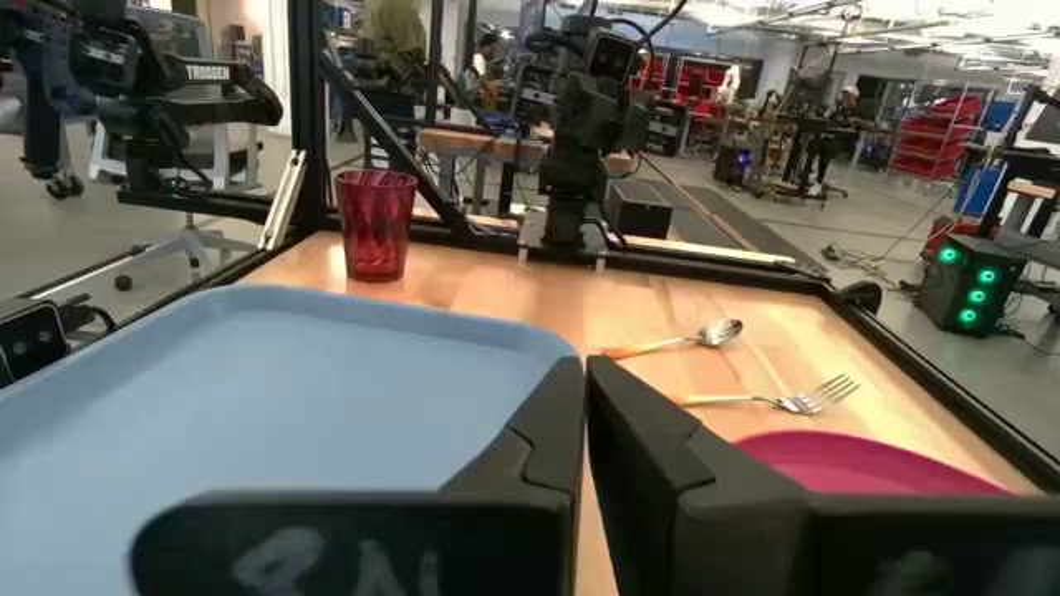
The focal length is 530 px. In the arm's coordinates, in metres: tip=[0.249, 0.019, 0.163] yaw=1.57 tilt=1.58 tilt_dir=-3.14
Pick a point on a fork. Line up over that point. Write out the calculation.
Fork: pixel (812, 403)
Spot straight below the gripper: below the image
Error right in the image ≈ 0.259 m
Error up in the image ≈ 0.313 m
Image right, in the arm's axes = (cos(yaw), sin(yaw)) = (cos(1.57), sin(1.57)) = (0.001, 1.000)
Image up, in the arm's axes = (-sin(yaw), cos(yaw)) = (-1.000, 0.001)
Move = error right * image right + error up * image up = 0.259 * (0.001, 1.000) + 0.313 * (-1.000, 0.001) = (-0.313, 0.259) m
New position = tip + move = (0.249, 0.019) + (-0.313, 0.259) = (-0.064, 0.278) m
Distance to move = sqrt((-0.313)^2 + 0.259^2) = 0.406 m
Lined up before the move (within 0.02 m)? 0.406 >= 0.02, so no
